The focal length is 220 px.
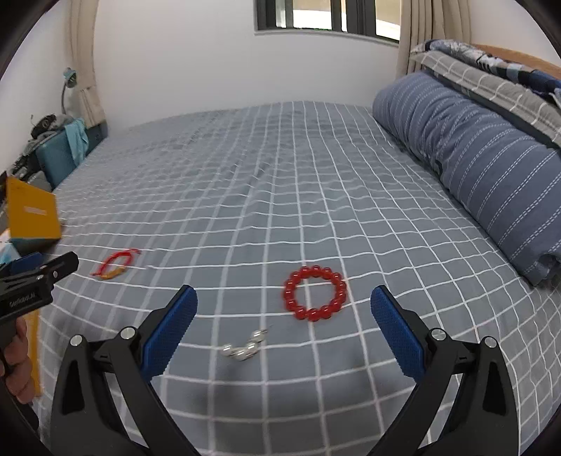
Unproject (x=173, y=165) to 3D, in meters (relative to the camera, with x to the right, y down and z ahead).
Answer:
(-0.338, -0.189, 0.566)

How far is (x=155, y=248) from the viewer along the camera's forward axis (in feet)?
0.969

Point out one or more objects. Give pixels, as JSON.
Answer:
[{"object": "red bead bracelet", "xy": [315, 293]}, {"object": "rolled blue striped duvet", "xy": [484, 154]}]

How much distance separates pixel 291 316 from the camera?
0.213 metres

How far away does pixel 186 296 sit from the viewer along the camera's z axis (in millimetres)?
94

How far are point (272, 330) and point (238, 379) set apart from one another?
0.063 meters

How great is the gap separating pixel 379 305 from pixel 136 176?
0.695m

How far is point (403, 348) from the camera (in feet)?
0.225

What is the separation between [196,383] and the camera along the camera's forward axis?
0.491ft

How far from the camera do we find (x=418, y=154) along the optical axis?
21.34 inches

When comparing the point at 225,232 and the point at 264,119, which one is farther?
the point at 264,119

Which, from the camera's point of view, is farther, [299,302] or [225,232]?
[225,232]

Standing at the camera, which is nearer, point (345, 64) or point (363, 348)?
point (363, 348)

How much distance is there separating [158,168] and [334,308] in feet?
2.060

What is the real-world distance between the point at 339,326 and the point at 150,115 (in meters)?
1.271

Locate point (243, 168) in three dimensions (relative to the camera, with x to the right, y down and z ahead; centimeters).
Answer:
(-10.7, -14.8, 51.4)

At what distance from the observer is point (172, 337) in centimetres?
7.5

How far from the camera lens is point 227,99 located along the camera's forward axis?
88.3 centimetres
